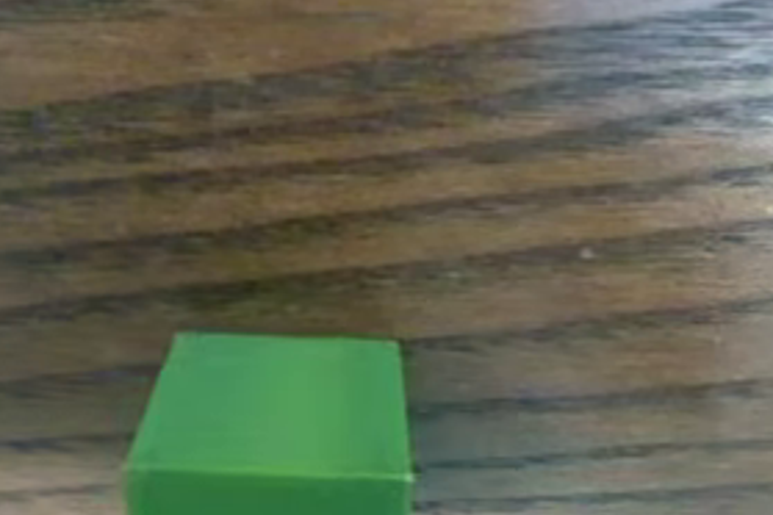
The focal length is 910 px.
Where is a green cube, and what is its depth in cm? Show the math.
Pixel: (267, 458)
Edges: (128, 500), (407, 512)
Apparent size = √((407 − 128)² + (512 − 500)²) = 279 px
Physical size ≈ 2.5 cm
Distance from the camera = focal length × physical size / apparent size = 910 × 2.5 / 279 = 8.2 cm
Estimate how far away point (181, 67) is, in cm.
9.1
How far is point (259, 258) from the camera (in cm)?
10.0
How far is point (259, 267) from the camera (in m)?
0.100
